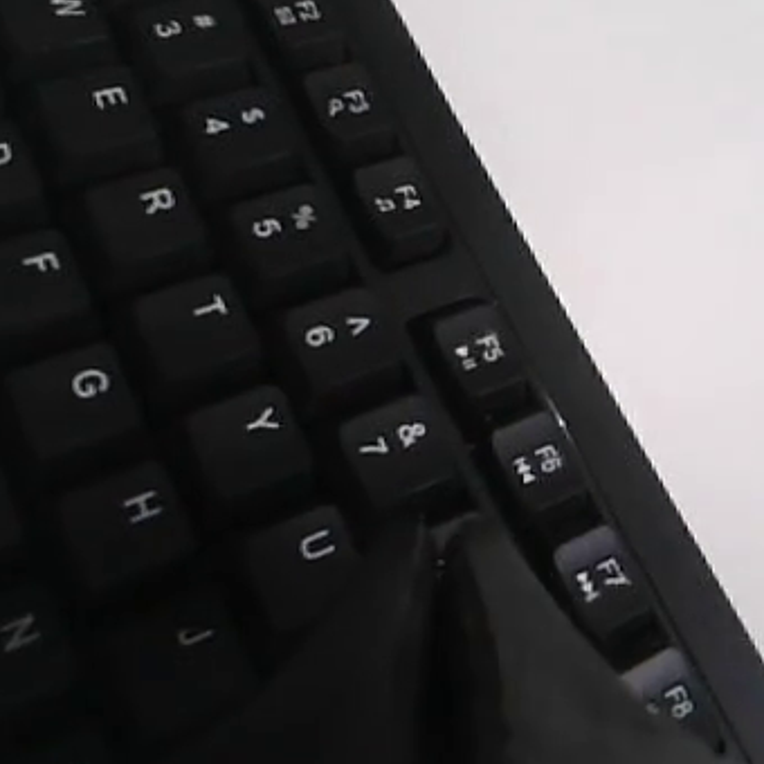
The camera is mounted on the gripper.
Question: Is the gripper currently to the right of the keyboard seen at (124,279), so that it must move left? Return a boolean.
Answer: True

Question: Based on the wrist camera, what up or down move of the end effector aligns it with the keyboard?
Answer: In the gripper's frame, the keyboard sits relative to its pointing line, up or down, at 2.7 centimetres up.

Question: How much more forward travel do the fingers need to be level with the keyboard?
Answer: Measured along the approach axis, the fingertips are short of the keyboard by 5.2 centimetres.

